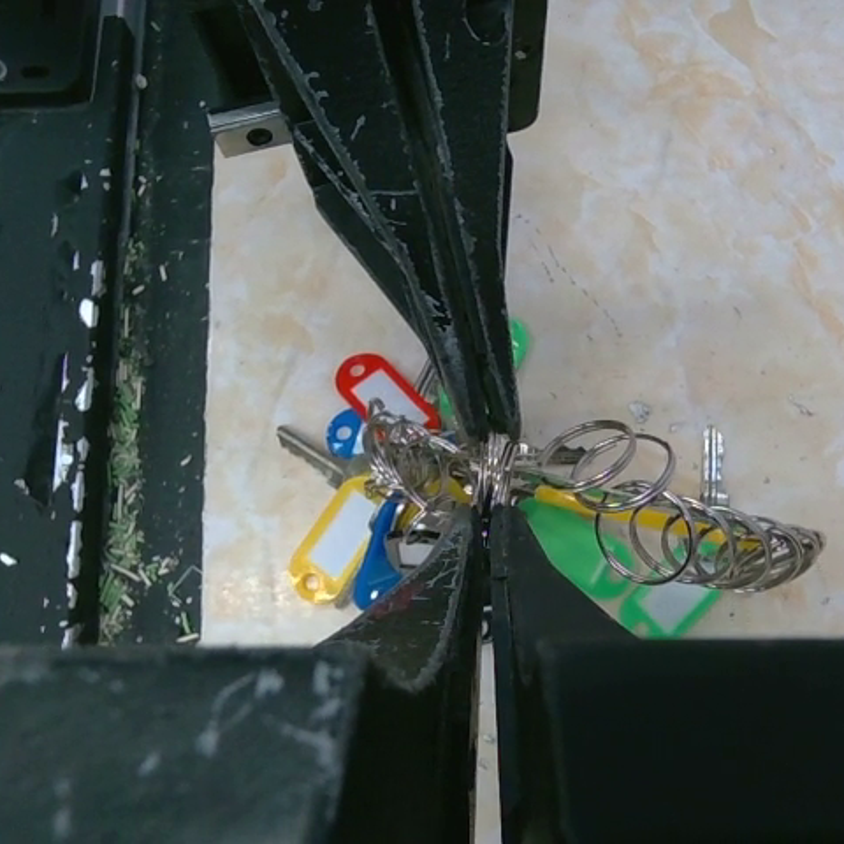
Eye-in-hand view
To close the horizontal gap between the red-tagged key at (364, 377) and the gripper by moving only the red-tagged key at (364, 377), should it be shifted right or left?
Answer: right
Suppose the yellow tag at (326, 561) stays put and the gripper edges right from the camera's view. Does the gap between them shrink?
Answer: no
